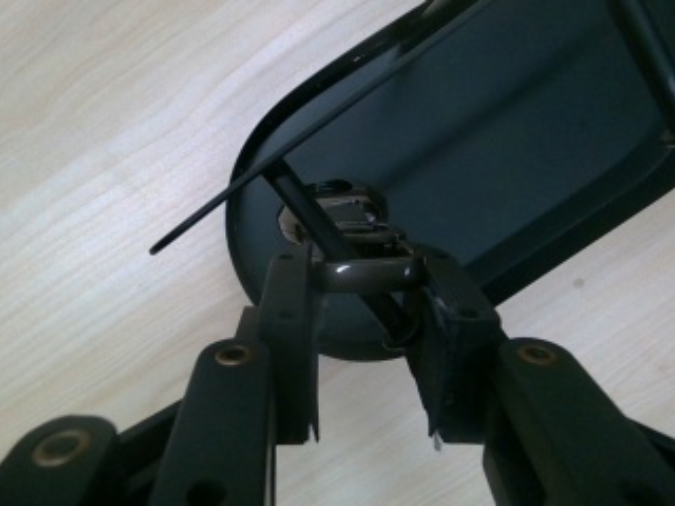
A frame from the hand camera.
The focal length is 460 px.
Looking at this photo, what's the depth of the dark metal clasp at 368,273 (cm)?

10.4

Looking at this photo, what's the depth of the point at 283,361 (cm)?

7.7

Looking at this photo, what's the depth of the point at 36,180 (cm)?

24.0

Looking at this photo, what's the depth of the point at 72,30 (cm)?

23.2

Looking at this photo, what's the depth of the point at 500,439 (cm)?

7.2

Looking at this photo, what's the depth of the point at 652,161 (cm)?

27.5

